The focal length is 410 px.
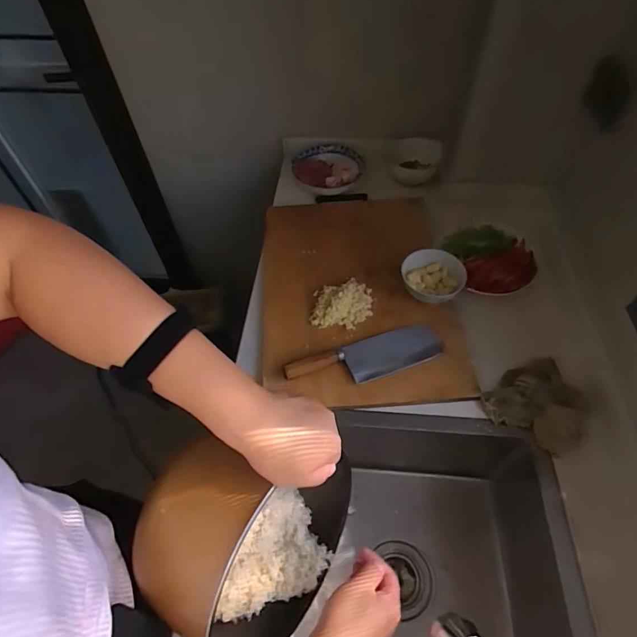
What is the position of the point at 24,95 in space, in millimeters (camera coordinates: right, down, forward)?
(-862, -654, 1203)

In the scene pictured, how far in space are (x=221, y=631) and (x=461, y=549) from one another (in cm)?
58.7

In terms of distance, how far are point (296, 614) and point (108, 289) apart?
0.424 m

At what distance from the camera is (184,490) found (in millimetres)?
384

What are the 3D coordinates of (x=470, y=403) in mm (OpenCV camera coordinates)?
(241, 135, 653)

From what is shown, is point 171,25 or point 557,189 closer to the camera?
point 557,189

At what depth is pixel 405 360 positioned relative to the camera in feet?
2.259

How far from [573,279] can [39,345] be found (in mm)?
1675

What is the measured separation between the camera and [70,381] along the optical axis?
5.080 ft

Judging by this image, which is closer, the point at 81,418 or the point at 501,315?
the point at 501,315

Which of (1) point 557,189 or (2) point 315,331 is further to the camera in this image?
(1) point 557,189

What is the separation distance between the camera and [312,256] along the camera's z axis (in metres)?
0.830

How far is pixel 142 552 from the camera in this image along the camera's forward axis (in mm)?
385

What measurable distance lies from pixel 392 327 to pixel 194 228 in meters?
0.994

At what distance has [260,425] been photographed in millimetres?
343

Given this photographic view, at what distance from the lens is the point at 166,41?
1032mm

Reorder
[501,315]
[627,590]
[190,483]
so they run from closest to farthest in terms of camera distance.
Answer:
[190,483], [627,590], [501,315]

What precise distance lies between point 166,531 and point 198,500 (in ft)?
0.136

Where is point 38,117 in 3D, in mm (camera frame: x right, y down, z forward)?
(-851, -611, 1248)

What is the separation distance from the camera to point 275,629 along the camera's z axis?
0.465 m

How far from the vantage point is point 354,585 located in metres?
0.424

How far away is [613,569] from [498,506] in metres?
0.302

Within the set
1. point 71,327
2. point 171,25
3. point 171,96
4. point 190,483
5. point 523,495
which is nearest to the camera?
point 71,327
